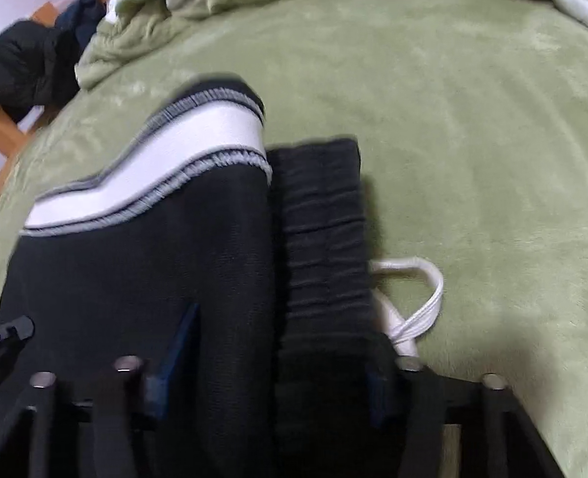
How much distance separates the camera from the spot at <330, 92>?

The depth of the spot at <330, 92> is 23.1 cm.

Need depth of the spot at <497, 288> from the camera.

From the viewpoint of this photo, the spot at <497, 288> is 11.8 cm away.

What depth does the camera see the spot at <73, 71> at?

The picture puts the spot at <73, 71> at a depth of 71.0 cm.

